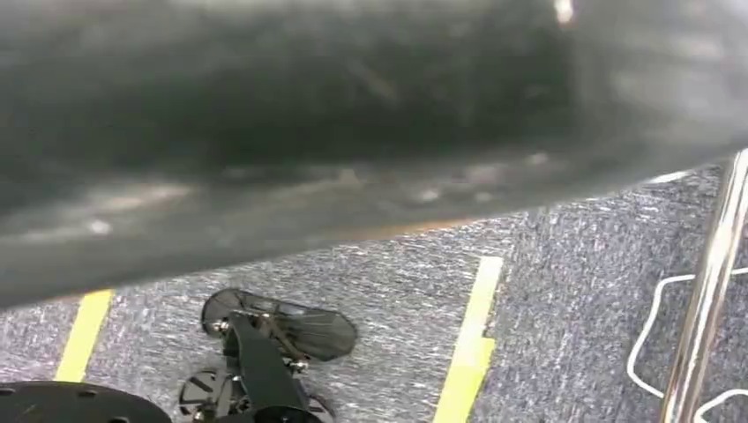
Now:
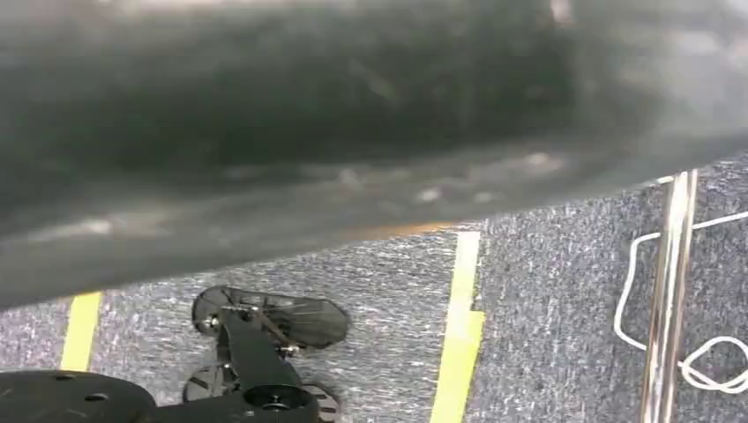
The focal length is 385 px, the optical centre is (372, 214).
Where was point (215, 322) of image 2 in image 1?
[225, 326]
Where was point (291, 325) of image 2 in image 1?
[299, 335]
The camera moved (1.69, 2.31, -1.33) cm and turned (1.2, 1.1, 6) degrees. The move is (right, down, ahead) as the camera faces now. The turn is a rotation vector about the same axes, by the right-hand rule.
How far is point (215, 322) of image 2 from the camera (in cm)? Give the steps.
Match in image 1: (225, 326)
Lens distortion: small
Corrected for the turn = (225, 326) rotated by (-1.2, -1.1, -6) degrees = (229, 351)
Parallax in y = 351 - 322 = 29 px
Pixels from centre = 351 - 214 = 137 px
Depth = (focal length × move down - pixels from centre × move ahead) / parallax = (385 × 2.31 - 137 × (-1.33)) / 29 = (889.35 - (-182.21)) / 29 = 1071.56 / 29 = 37.0 cm
